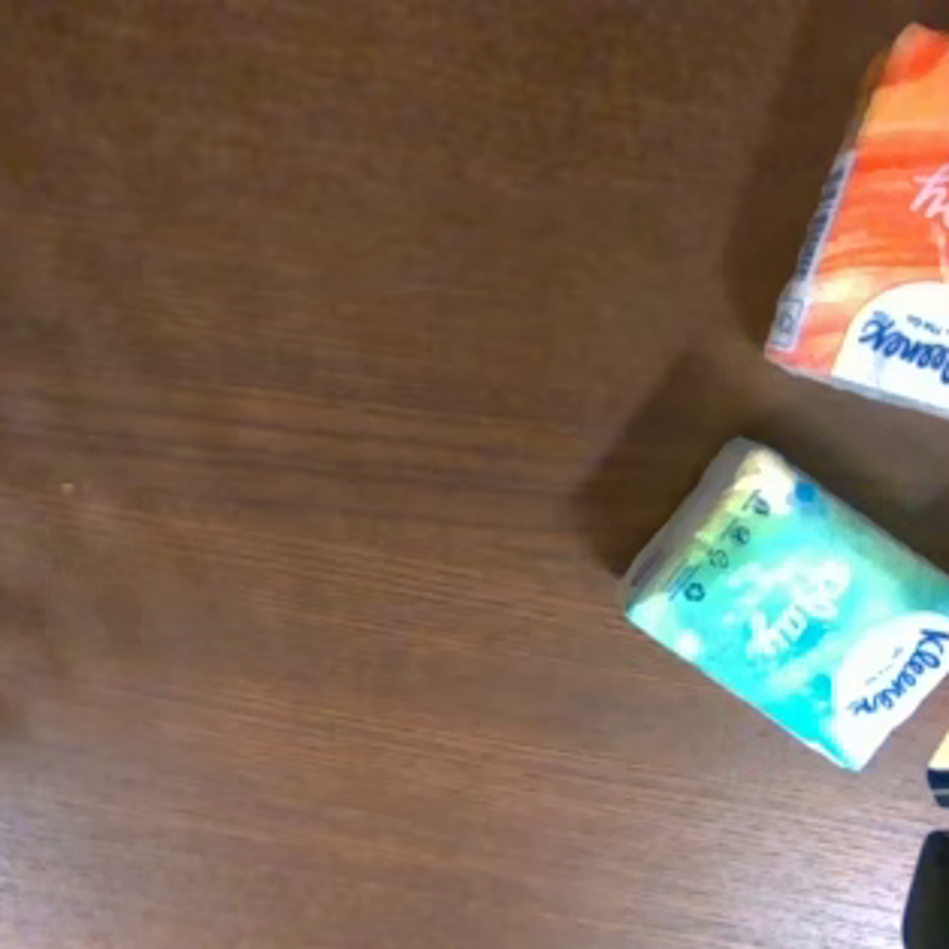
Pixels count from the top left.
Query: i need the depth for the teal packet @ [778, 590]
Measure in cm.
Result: 23.6 cm
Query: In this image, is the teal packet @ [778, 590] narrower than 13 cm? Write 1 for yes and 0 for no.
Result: 1
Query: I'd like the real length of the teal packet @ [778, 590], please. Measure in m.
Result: 0.075 m
